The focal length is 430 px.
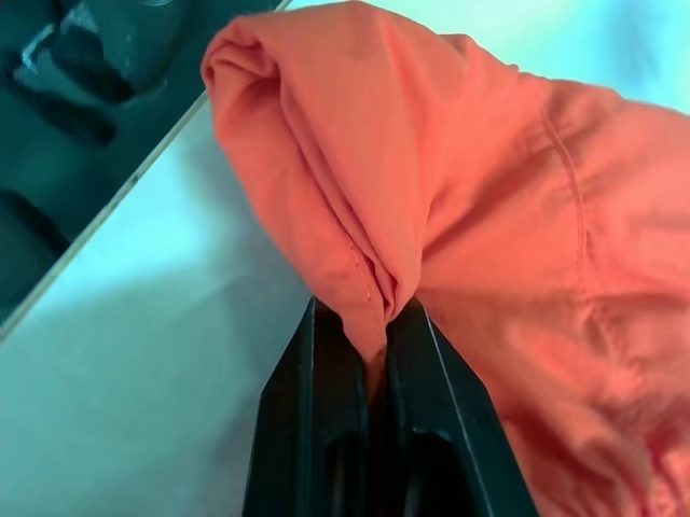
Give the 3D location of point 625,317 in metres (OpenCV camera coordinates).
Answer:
(0.072, 0.015, 0.106)

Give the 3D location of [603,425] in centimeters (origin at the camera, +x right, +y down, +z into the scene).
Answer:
(5.7, 3.7, 9.1)

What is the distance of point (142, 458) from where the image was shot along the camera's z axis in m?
0.082

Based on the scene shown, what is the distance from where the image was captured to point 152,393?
0.085m

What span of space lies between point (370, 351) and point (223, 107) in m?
0.046

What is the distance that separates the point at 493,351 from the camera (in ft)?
0.298

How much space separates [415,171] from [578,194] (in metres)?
0.060

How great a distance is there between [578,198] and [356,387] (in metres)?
0.082

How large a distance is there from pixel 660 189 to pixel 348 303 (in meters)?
0.106

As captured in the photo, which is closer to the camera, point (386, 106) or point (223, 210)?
point (386, 106)

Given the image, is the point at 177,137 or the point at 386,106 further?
the point at 177,137

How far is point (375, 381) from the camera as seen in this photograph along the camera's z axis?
6.7 cm

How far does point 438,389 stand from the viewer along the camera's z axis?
0.204 feet

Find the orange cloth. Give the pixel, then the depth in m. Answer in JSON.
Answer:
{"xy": [431, 194], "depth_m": 0.088}

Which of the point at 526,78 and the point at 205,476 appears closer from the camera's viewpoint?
the point at 205,476

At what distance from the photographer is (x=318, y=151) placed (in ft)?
0.217

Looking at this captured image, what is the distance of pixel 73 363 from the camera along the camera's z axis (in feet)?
0.270

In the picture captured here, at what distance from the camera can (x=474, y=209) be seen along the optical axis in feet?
0.328
